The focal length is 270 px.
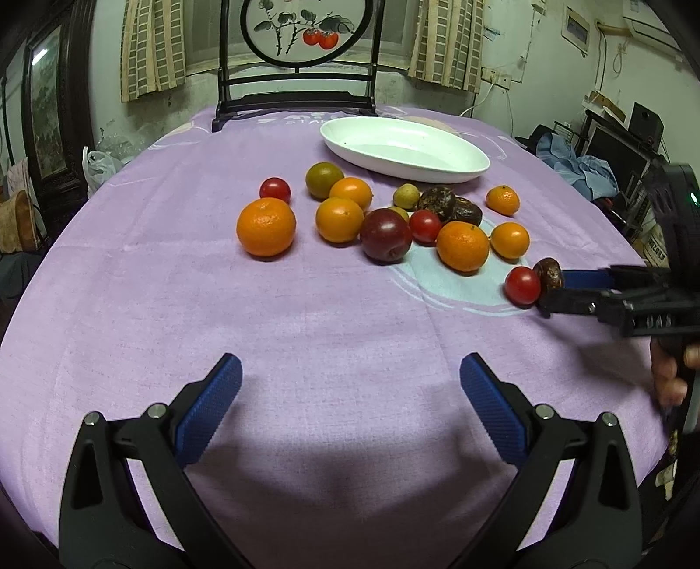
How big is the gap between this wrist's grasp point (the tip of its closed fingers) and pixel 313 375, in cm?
2.5

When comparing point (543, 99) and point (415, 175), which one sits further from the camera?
point (543, 99)

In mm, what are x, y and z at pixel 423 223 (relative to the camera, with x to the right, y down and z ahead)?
(61, -46, 213)

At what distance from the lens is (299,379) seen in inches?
5.18

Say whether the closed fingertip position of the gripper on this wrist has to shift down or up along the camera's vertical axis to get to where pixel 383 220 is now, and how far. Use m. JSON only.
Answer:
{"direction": "up", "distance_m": 0.075}

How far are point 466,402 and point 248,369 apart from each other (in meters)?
0.12

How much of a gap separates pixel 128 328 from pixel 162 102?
51.99 inches

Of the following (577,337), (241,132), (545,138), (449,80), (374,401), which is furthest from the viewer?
(545,138)

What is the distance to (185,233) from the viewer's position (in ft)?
0.68

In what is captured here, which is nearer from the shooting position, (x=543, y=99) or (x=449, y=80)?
(x=449, y=80)

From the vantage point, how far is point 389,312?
0.17m

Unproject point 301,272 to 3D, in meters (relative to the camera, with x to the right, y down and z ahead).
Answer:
(-0.034, -0.004, 0.187)

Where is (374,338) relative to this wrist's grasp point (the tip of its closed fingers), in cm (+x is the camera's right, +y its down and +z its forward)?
(1.5, 0.0, 2.3)

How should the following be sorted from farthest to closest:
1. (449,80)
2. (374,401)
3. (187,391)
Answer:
(449,80)
(374,401)
(187,391)

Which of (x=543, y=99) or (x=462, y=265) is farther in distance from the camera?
(x=543, y=99)

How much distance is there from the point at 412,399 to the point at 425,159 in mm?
349

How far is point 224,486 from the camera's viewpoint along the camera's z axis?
3.35 inches

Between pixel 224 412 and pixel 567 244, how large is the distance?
0.38 metres

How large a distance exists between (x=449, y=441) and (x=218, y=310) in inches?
6.07

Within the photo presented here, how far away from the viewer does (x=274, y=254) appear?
191mm

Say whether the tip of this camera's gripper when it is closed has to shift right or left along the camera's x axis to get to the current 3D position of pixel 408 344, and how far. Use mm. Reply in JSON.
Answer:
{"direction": "right", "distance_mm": 34}

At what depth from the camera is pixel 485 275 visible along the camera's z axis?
0.20 metres

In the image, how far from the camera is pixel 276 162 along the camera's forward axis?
1.044 ft

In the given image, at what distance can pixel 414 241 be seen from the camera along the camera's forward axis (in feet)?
0.73

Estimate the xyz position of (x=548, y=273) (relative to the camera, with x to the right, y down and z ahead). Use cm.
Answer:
(15.1, -0.3, 16.3)

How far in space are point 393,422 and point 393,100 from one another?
1.28 metres

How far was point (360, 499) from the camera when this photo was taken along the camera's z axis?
0.293 feet
